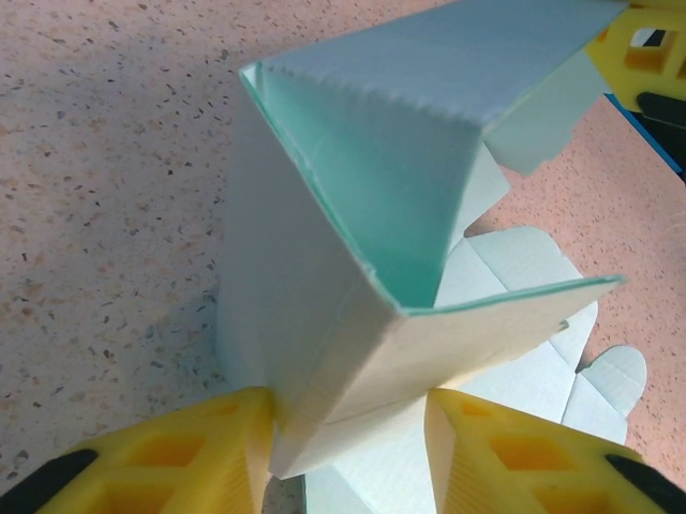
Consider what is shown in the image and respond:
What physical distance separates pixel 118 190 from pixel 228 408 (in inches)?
4.07

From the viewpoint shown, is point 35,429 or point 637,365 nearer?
point 35,429

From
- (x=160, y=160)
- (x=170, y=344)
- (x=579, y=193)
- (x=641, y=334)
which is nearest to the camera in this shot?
(x=170, y=344)

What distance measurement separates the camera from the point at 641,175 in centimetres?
43.9

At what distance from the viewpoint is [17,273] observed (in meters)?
0.121

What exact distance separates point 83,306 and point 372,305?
0.361ft

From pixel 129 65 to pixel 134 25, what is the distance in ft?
0.080

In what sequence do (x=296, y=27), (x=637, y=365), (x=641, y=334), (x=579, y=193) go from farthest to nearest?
(x=579, y=193), (x=641, y=334), (x=637, y=365), (x=296, y=27)

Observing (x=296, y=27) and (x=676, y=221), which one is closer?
(x=296, y=27)

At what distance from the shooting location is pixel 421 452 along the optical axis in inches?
6.53

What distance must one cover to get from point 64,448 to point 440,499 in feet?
0.324

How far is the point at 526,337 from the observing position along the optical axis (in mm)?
87

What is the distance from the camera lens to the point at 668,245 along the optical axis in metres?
0.396

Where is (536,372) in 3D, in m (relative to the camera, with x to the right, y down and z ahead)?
(0.103, 0.062, 0.222)

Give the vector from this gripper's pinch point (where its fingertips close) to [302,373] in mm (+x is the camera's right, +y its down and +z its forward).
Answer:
(-9, -13, -17)

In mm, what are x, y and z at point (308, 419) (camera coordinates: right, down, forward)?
(-7, 32, 81)

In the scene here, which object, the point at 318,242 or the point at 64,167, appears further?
the point at 64,167

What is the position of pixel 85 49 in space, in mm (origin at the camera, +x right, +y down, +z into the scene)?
(-101, -81, 162)

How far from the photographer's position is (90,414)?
0.383ft

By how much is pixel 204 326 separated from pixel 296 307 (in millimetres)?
82

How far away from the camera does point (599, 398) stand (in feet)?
0.788

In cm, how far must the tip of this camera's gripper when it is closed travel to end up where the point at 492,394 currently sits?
13.1

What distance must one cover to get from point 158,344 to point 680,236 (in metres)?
0.503

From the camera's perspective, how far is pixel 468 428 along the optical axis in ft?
0.230

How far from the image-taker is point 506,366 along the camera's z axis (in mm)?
212

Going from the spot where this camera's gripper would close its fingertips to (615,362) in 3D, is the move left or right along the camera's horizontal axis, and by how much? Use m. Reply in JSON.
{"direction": "right", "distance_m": 0.168}

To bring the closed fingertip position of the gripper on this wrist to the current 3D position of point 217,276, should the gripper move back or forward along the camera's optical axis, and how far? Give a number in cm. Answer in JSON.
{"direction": "forward", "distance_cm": 6.0}
